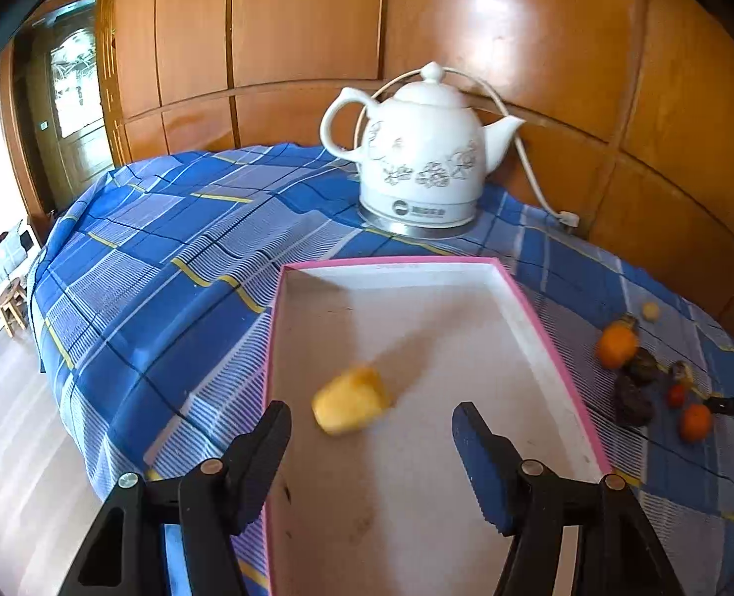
(1) I want to know how far the point at x=522, y=263 is from the point at x=306, y=411. I need it in inches.
Solution: About 10.7 in.
(2) does the point at x=465, y=221 exceed 30 in in distance from the camera
True or false?
Solution: False.
(3) Need depth of the point at x=204, y=197 from the camera. I need it in inches.
Solution: About 16.7 in.
(4) So how far away from us is the point at x=522, y=263 in this picture (inches)?
Solution: About 12.1 in.
